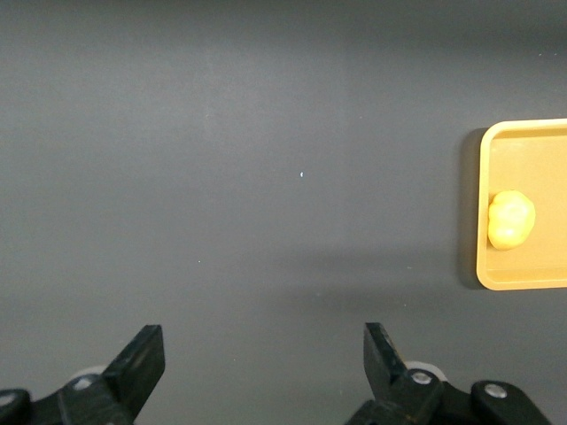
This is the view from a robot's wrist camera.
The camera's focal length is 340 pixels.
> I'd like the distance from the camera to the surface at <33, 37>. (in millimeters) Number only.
515
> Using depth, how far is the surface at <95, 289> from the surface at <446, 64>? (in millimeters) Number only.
670
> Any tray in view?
Yes.
